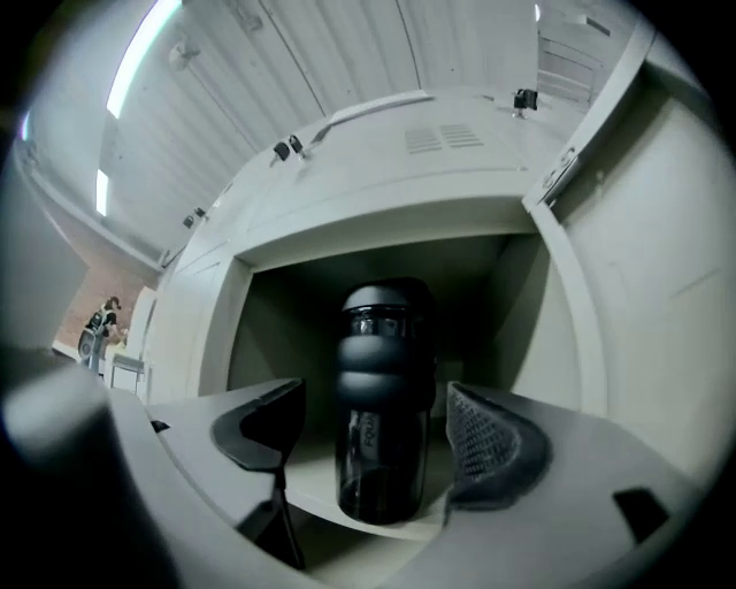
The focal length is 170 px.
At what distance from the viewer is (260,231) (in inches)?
5.89

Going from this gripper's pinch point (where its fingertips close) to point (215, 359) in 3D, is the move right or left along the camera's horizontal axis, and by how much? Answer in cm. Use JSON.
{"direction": "left", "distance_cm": 13.5}

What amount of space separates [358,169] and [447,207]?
9.3cm

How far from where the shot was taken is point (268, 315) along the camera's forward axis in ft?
0.627

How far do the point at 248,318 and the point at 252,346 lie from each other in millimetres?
31

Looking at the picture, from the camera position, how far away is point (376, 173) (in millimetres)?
126

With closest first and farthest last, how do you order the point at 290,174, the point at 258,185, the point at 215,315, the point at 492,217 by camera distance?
1. the point at 492,217
2. the point at 215,315
3. the point at 290,174
4. the point at 258,185

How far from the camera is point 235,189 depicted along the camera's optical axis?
29.3 cm

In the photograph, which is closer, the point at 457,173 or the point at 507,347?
the point at 457,173

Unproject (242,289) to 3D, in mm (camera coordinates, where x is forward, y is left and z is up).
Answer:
(154, 132, 6)

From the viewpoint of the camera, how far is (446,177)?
101 millimetres

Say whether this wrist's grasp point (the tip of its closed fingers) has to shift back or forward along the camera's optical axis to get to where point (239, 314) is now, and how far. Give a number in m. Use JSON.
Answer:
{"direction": "forward", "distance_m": 0.042}

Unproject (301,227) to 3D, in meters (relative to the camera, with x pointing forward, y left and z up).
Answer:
(0.127, 0.055, 0.054)

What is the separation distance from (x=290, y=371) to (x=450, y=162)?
0.912ft

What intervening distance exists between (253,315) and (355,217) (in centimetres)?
15.4

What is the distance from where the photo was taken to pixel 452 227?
0.347ft

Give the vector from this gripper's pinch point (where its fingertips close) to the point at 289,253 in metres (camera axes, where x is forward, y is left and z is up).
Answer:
(0.037, 0.066, 0.090)

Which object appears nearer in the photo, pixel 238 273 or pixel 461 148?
pixel 461 148

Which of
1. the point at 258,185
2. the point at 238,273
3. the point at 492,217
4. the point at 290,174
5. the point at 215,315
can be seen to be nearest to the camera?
the point at 492,217

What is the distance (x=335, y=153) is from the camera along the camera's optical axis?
174mm

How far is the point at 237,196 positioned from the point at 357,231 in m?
0.313

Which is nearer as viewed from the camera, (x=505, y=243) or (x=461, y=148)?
(x=461, y=148)

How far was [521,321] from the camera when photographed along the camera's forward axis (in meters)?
0.127

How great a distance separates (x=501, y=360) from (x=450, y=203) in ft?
0.614

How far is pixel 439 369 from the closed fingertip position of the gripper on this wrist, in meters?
0.362

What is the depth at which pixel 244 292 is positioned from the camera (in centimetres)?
15.5

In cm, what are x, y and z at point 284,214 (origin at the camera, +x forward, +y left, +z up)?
(14.6, 8.2, 7.7)
